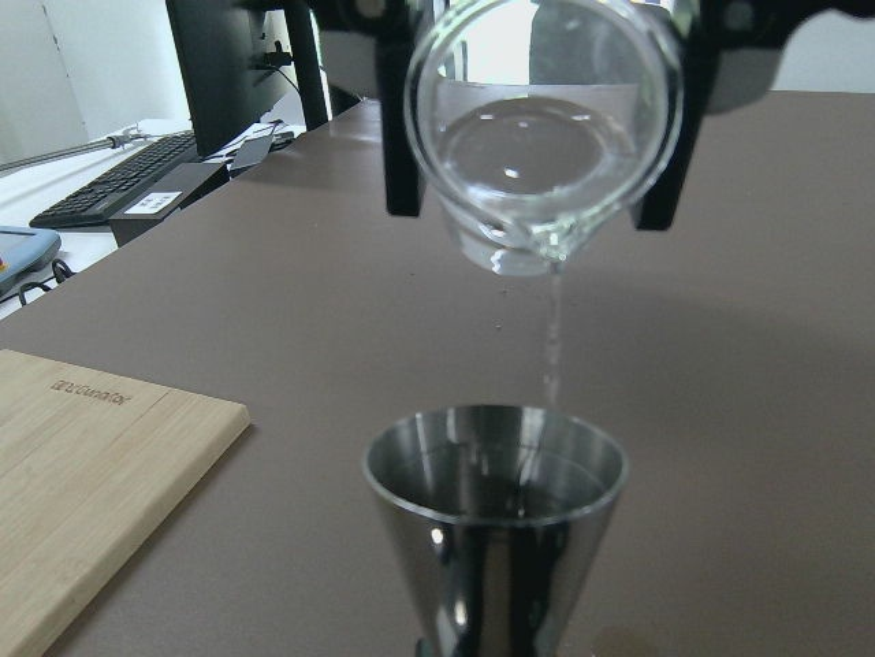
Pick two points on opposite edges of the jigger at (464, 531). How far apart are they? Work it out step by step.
Actual size ≈ 3.7 cm
Endpoints: (388, 531), (603, 531)
Size in pixels = 603 - 388 = 215 px
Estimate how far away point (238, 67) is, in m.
0.955
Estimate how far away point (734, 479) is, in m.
0.381
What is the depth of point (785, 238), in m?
0.637
